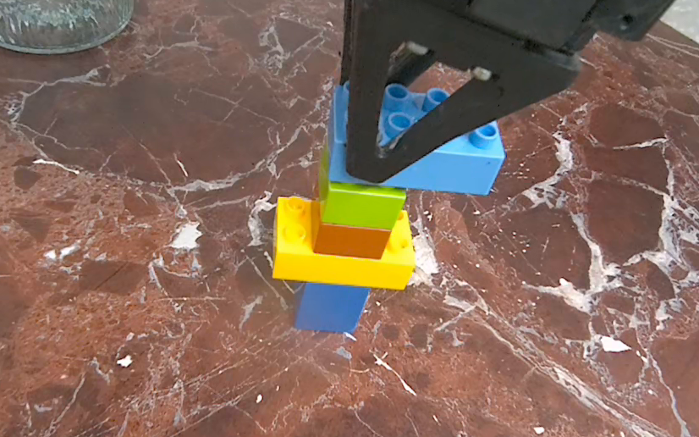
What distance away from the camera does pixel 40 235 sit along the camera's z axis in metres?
0.293

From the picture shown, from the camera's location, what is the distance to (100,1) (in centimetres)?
39.0

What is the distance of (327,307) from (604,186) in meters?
0.248

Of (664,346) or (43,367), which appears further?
(664,346)

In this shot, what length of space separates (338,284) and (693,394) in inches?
8.28

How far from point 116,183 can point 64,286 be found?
0.072 meters

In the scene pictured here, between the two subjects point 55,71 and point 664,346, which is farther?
point 55,71

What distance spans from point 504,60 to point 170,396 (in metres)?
0.193

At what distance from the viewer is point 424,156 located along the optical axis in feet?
0.677

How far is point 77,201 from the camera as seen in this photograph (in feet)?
1.029

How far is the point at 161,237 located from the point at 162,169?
51mm

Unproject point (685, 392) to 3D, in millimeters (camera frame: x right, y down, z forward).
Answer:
(182, 90, 323)

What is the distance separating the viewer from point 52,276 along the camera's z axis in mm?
279

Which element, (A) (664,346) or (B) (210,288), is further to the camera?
(A) (664,346)

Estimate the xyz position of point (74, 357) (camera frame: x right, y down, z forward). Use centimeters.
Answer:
(-12.9, 6.1, 25.5)

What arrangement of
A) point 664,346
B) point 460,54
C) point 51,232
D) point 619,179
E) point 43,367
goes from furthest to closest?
point 619,179 → point 664,346 → point 51,232 → point 43,367 → point 460,54

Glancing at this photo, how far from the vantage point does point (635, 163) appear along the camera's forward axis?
17.93 inches

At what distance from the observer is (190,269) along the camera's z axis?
30.1 centimetres

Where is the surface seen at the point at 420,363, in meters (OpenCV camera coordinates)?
(0.035, 0.071, 0.295)

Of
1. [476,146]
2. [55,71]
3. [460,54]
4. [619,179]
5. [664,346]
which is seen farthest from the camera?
[619,179]

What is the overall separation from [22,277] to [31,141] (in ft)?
0.315

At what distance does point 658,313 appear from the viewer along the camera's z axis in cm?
35.8

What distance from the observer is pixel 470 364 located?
0.993ft
